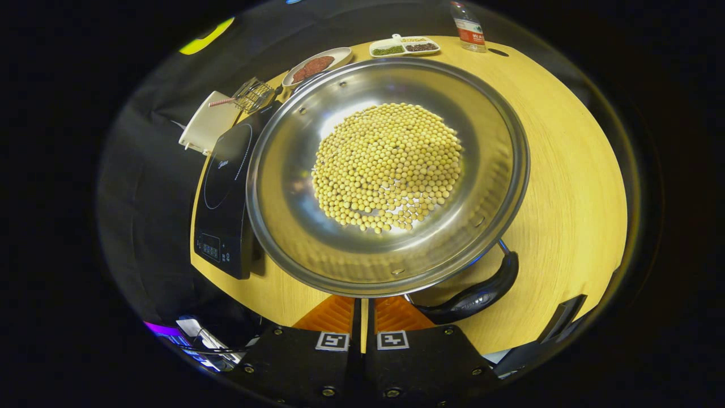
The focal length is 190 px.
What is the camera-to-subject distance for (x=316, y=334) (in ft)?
0.21

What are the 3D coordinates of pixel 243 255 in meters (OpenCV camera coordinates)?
(-0.168, 0.075, 0.206)

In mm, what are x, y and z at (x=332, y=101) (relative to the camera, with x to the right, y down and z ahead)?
(-42, -162, 200)

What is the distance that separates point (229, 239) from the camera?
0.22 metres

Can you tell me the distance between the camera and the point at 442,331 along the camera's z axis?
61mm

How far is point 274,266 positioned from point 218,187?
204 millimetres

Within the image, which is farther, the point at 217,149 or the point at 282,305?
the point at 217,149

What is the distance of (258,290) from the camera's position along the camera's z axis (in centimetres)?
24.2

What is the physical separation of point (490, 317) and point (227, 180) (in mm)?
435

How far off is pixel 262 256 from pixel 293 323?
5.13 inches

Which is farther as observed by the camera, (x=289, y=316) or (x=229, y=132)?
(x=229, y=132)

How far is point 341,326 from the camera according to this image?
0.264ft

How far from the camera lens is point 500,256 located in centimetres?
13.8

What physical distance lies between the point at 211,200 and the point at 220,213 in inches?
2.66

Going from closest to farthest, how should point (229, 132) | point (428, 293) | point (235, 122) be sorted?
point (428, 293) → point (229, 132) → point (235, 122)

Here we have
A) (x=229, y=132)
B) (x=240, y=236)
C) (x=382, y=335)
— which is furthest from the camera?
(x=229, y=132)

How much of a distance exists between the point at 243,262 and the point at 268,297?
0.276 feet

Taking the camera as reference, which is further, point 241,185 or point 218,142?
point 218,142

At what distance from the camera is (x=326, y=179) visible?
205 millimetres

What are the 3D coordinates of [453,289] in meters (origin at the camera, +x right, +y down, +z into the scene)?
(0.091, 0.092, 0.148)

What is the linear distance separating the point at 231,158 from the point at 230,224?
5.92 inches

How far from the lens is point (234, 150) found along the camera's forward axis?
268 millimetres

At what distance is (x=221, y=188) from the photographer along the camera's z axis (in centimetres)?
25.4
